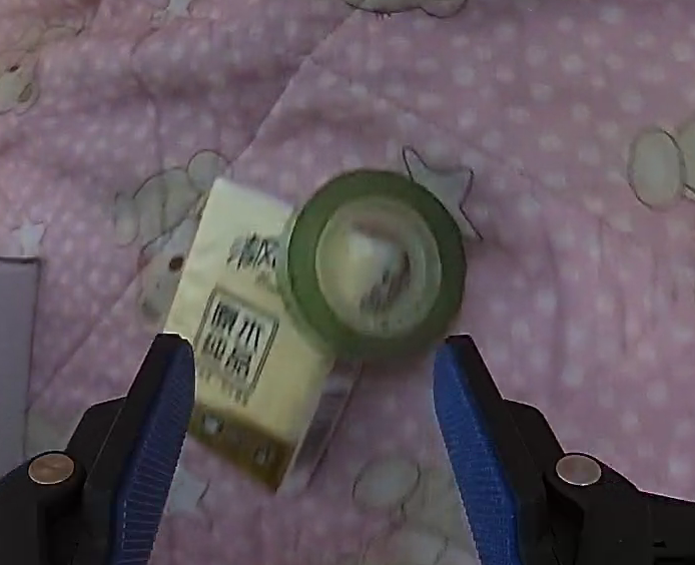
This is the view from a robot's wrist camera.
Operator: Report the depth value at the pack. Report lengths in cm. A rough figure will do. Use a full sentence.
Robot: The estimated depth of the pack from the camera is 16 centimetres.
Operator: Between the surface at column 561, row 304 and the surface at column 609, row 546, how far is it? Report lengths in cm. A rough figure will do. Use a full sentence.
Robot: The estimated distance from the surface at column 561, row 304 to the surface at column 609, row 546 is 9 centimetres.
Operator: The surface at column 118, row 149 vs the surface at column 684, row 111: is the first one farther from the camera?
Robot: yep
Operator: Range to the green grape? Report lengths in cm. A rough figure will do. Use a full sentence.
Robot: I can't tell, because I don't see any green grape.
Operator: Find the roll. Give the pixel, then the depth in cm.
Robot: column 378, row 265, 15 centimetres
